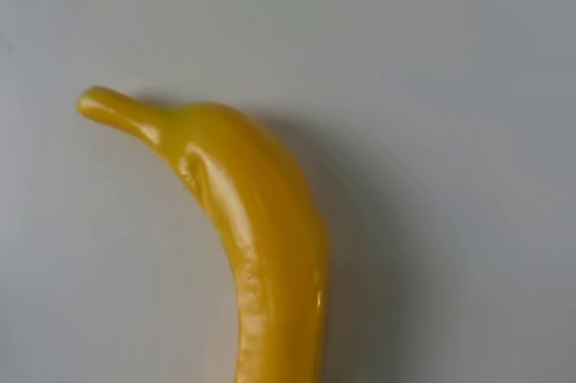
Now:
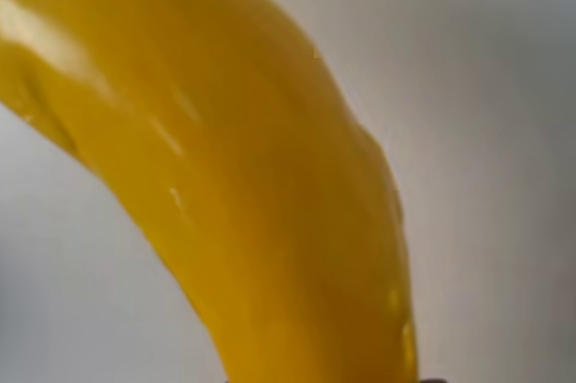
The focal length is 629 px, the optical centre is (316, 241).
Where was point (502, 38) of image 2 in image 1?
[320, 135]
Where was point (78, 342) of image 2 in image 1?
[44, 364]
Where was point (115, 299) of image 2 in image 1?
[78, 324]
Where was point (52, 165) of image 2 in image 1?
[41, 228]
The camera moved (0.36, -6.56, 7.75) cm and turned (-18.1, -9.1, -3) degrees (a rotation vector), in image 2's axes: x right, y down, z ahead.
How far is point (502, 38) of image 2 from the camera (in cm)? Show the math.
In image 1: (320, 135)
Lens distortion: small
With the camera's turn undone = (320, 135) rotated by (18.1, 9.1, 3) degrees = (440, -89)
Parallax in y = -89 - 38 = -127 px
Pixels from centre = -89 - 241 = -330 px
Depth = (focal length * move down - pixels from centre * move ahead) / parallax = (629 * (-6.56) - (-330) * 7.75) / (-127) = (-4126.24 - (-2557.5)) / (-127) = -1568.74 / (-127) = 12.4 cm
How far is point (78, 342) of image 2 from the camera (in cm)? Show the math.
In image 1: (44, 364)
Lens distortion: small
With the camera's turn undone = (44, 364) rotated by (18.1, 9.1, 3) degrees = (157, 151)
Parallax in y = 151 - 342 = -191 px
Pixels from centre = 151 - 241 = -90 px
Depth = (focal length * move down - pixels from centre * move ahead) / parallax = (629 * (-6.56) - (-90) * 7.75) / (-191) = (-4126.24 - (-697.5)) / (-191) = -3428.74 / (-191) = 18.0 cm
